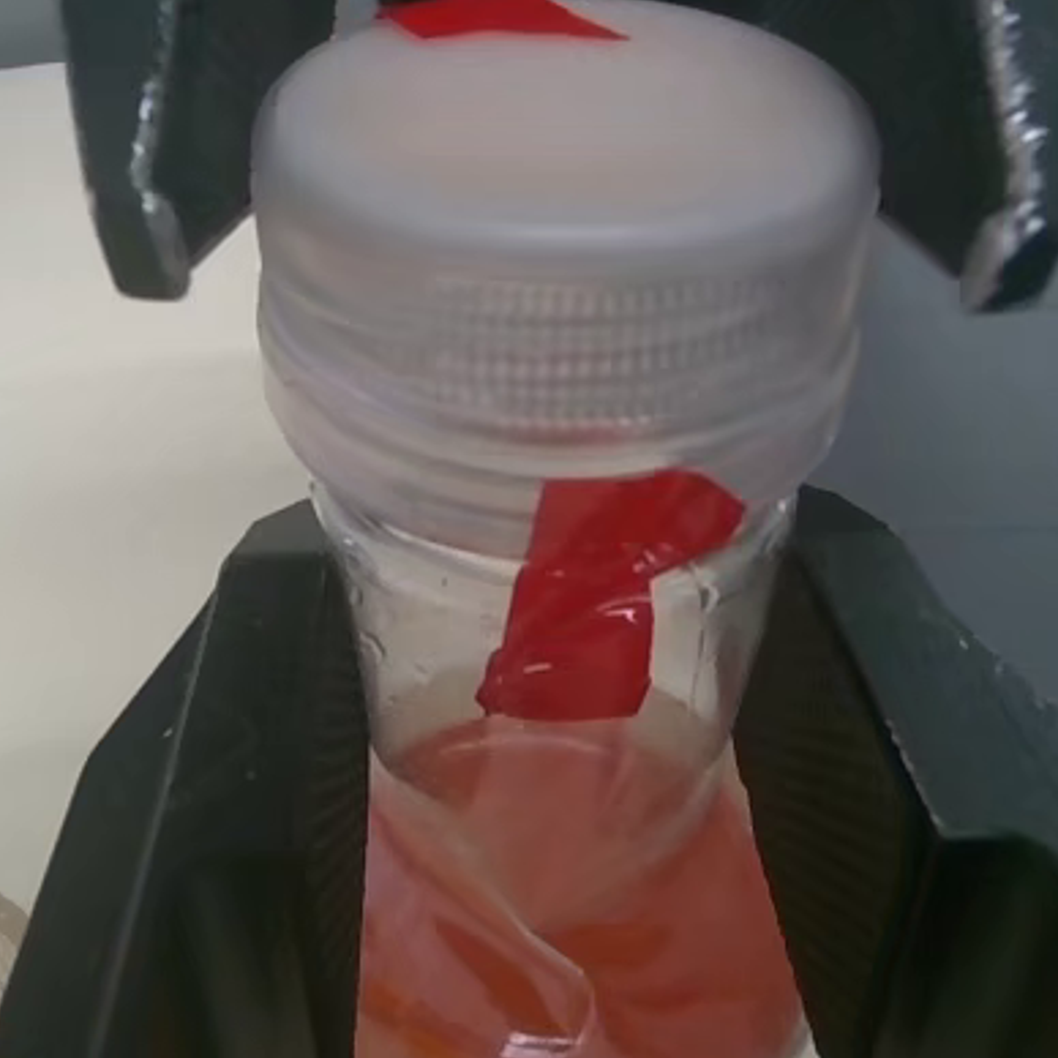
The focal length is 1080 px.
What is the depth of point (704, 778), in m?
0.08
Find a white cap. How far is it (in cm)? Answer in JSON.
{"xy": [674, 314], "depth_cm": 5.2}
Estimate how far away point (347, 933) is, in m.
0.07
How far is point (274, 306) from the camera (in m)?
0.06
